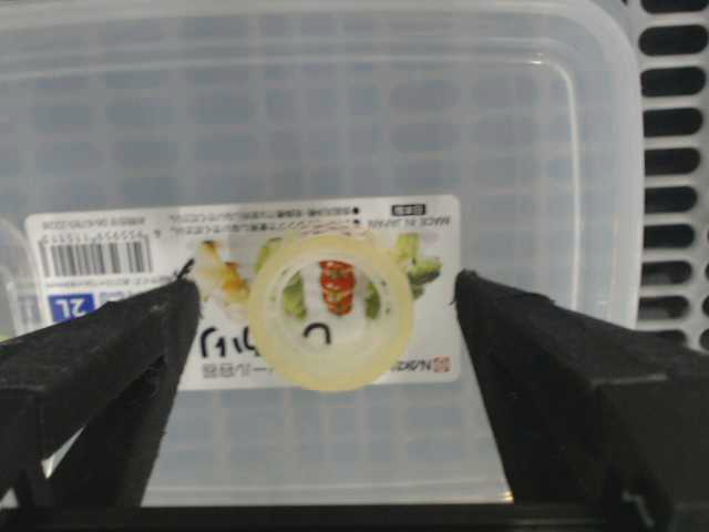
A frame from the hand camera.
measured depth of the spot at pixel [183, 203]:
0.185 meters.
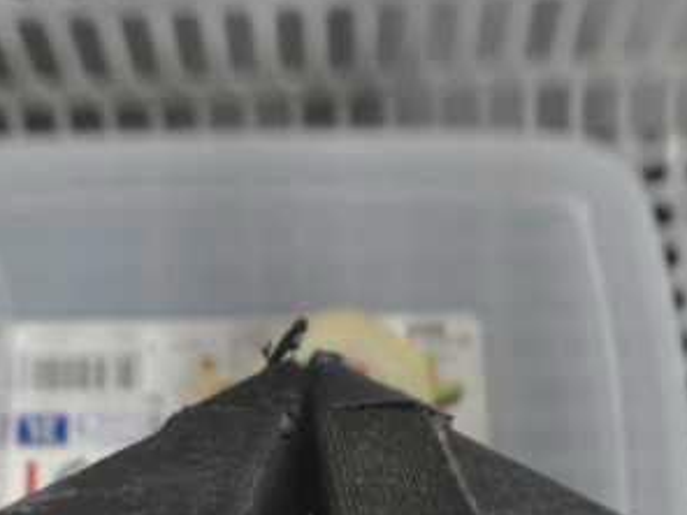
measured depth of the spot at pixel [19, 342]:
0.356 meters.
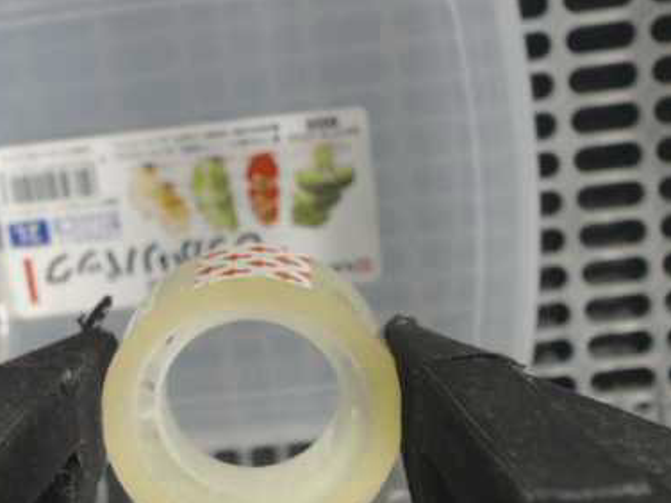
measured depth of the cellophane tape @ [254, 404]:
0.354 meters.
